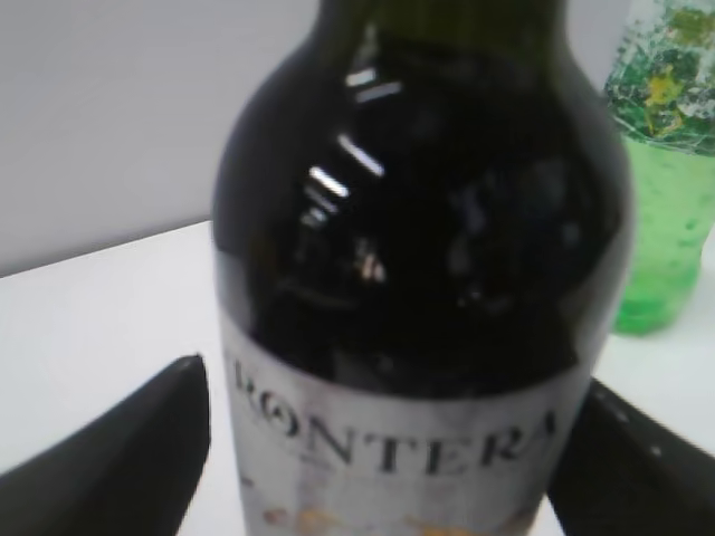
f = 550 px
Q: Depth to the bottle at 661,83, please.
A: 202 mm
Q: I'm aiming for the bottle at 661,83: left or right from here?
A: right
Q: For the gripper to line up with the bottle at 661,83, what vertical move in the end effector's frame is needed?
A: 59 mm up
